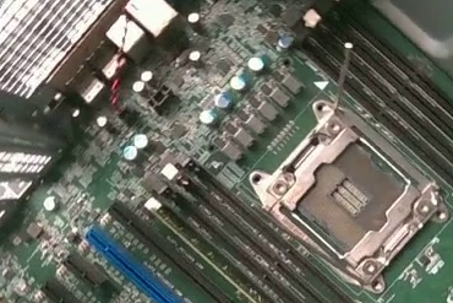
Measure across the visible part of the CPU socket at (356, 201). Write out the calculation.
True size ~ 8.4 cm
Edges: (296, 148), (405, 245)
Size in pixels = sqrt((405 - 296)**2 + (245 - 148)**2) = 146 px
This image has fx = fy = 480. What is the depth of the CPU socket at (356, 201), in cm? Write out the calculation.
Depth = focal length * true size / size in pixels = 480 * 8.4 / 146 = 27.6 cm
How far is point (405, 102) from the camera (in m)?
0.28
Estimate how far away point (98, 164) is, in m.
0.29
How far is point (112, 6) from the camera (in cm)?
24.8
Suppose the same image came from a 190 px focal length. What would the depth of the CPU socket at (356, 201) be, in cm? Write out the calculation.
Depth = focal length * true size / size in pixels = 190 * 8.4 / 146 = 10.9 cm
